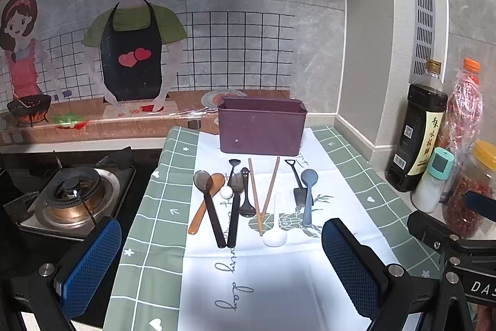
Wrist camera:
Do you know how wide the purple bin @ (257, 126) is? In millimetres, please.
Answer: I'd say 180 millimetres.
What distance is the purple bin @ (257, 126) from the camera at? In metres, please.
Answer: About 0.492 metres from the camera.
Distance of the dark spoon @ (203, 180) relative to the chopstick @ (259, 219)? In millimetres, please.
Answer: Roughly 126 millimetres.
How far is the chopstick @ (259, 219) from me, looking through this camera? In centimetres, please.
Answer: I'd estimate 34.9 centimetres.
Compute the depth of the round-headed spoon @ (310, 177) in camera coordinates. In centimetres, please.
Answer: Roughly 43.4 centimetres.
